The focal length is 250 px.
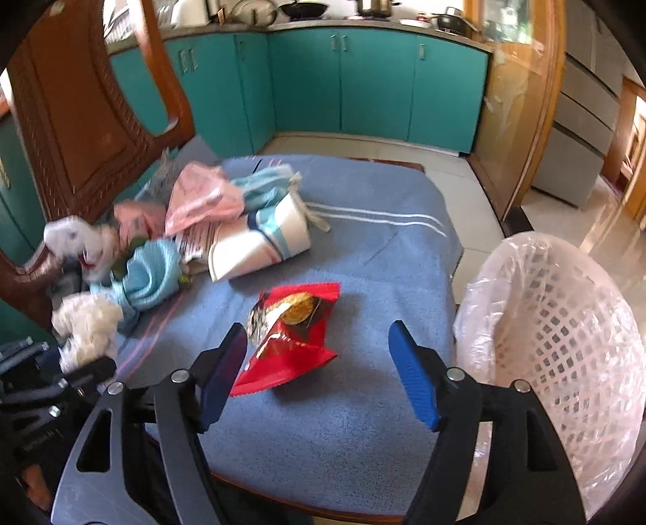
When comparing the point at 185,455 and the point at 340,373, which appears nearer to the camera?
the point at 185,455

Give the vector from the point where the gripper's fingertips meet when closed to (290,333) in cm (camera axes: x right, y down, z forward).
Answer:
(-1.8, 0.5, 1.2)

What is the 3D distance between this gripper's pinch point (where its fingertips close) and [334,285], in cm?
5.5

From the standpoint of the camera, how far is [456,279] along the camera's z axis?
756mm

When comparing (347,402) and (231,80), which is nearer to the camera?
(347,402)

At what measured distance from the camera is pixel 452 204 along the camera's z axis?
1.018 m

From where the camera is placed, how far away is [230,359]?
9.0 cm

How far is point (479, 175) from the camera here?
1.167 m

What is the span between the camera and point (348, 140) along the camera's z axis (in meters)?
1.444

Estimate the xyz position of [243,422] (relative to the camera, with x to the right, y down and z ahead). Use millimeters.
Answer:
(-50, 104, 132)

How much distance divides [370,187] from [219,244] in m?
0.189

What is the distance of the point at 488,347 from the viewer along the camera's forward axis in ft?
0.346

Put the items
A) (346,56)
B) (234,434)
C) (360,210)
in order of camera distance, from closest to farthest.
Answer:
(234,434), (360,210), (346,56)

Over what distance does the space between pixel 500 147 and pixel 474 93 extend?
42.1 cm

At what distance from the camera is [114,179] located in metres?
0.232

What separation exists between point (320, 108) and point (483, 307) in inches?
61.01

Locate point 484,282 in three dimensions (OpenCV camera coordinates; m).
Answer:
(0.109, 0.014, 0.139)

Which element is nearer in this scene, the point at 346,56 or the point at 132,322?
the point at 132,322

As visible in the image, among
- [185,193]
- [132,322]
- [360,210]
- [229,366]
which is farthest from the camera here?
[360,210]

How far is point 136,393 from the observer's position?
61 mm

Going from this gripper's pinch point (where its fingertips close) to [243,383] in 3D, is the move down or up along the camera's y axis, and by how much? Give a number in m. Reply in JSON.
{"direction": "down", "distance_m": 0.034}

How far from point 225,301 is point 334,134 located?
1.528 metres

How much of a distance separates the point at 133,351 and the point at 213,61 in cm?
109.1

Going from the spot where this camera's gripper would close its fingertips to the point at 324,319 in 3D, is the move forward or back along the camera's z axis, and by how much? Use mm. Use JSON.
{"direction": "forward", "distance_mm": 36}

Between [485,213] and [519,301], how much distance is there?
99.4 centimetres

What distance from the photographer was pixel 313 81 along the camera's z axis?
118.8 centimetres

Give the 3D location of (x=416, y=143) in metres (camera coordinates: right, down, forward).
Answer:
(0.612, -0.756, 1.362)
